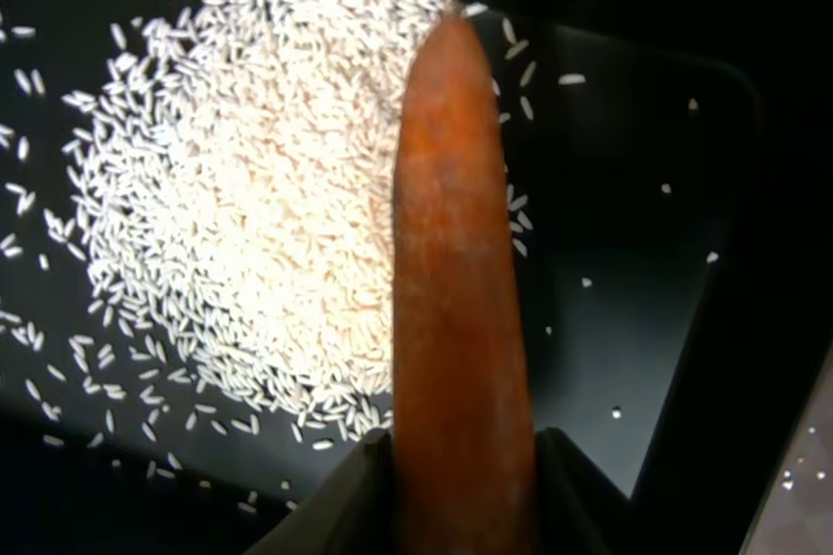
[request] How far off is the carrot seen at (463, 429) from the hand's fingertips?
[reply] 1.9 cm.
